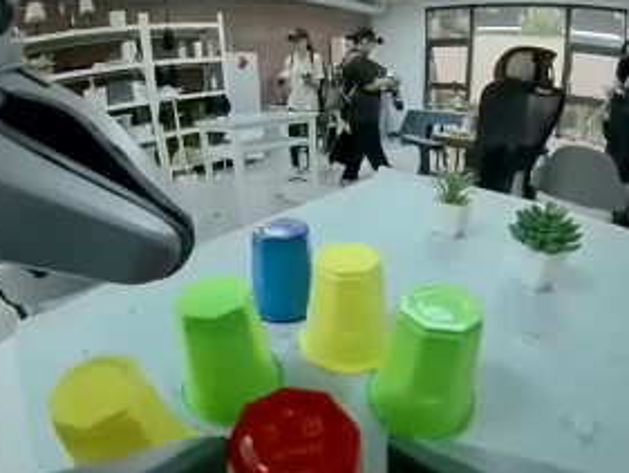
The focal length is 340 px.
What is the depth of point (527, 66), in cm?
101.3
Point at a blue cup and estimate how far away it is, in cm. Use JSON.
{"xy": [278, 243], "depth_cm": 26.5}
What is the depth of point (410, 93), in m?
5.36
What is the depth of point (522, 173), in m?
1.30
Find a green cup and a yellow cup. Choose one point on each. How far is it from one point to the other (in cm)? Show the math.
Green cup: pixel (424, 384), depth ≈ 17.4 cm
Yellow cup: pixel (343, 335), depth ≈ 22.9 cm
Offset across the image ≈ 4.3 cm
Depth offset = 22.9 - 17.4 = 5.5 cm
Total distance = √(offset across the image² + depth offset²) = √(4.3² + 5.5²) = 7.0 cm
